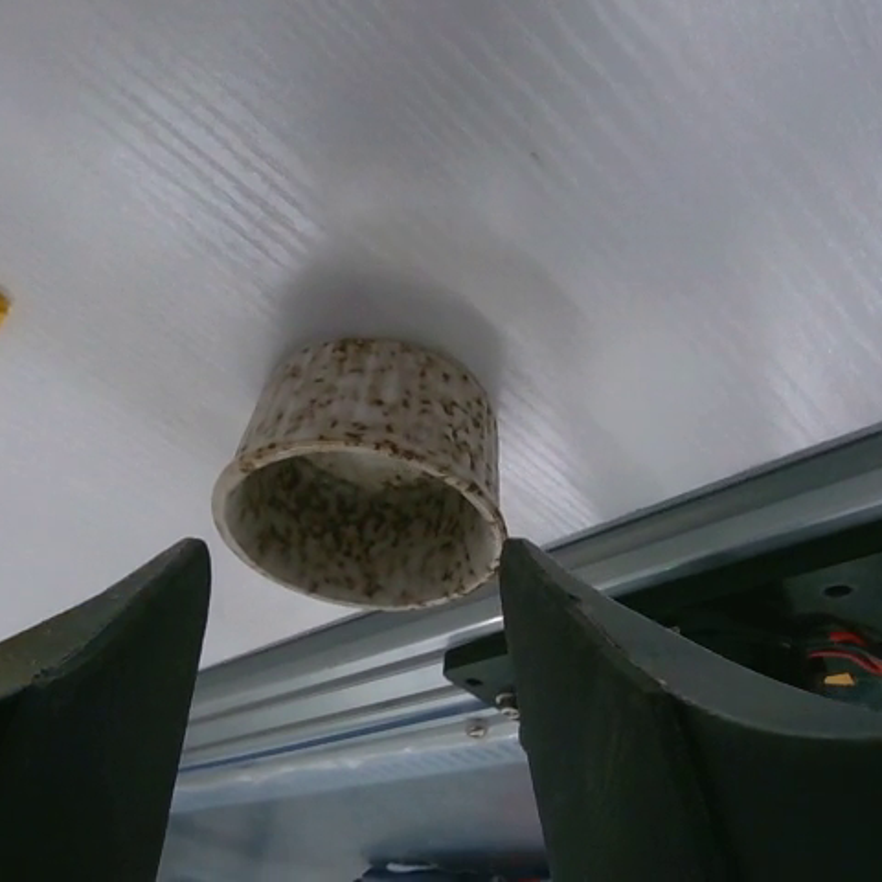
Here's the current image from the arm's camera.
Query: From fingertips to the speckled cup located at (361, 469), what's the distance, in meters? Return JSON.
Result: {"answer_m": 0.060}
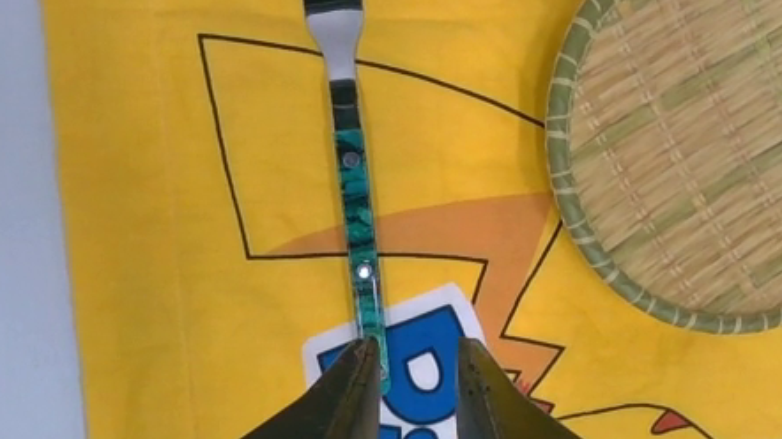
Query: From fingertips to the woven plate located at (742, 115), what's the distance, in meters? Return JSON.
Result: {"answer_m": 0.228}
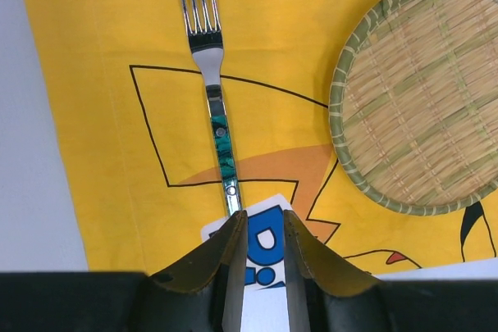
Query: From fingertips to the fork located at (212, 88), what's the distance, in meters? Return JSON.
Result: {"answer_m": 0.123}
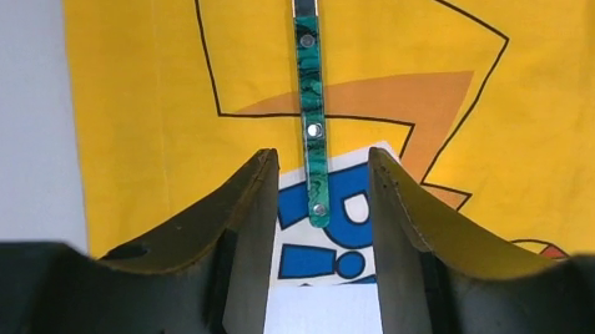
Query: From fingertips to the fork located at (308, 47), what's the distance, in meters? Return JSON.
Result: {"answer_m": 0.101}
